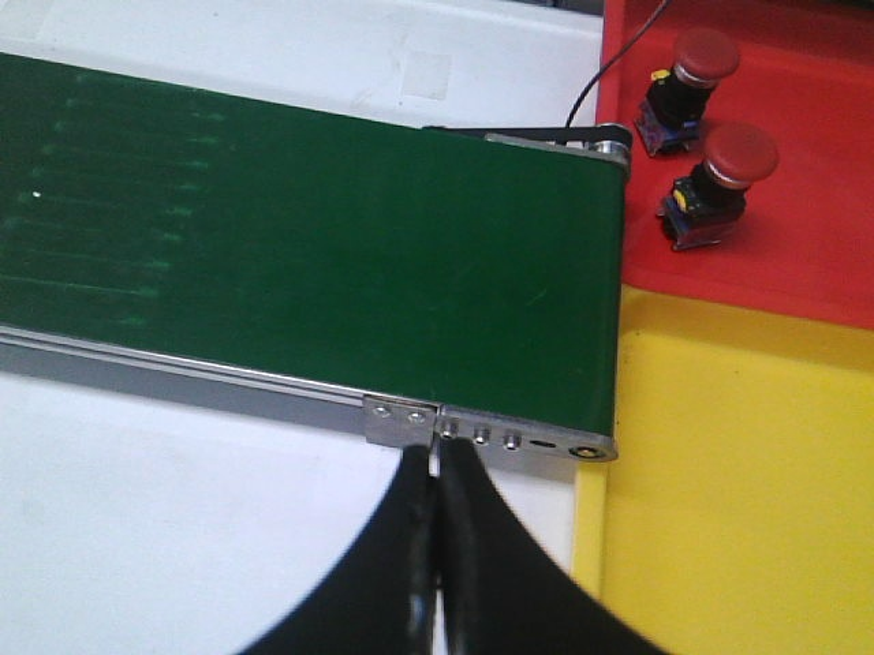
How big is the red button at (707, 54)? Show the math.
Actual size ≈ 3.7 cm
Opposite edges: (675, 54), (739, 54)
Apparent size = 739 - 675 = 64 px
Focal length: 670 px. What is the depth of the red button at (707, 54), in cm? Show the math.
Depth = focal length × actual size / apparent size = 670 × 3.7 / 64 = 38.7 cm
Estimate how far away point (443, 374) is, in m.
0.298
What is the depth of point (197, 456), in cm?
34.4
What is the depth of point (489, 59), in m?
0.476
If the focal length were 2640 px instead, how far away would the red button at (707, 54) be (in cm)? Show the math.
Depth = focal length × actual size / apparent size = 2640 × 3.7 / 64 = 152.6 cm
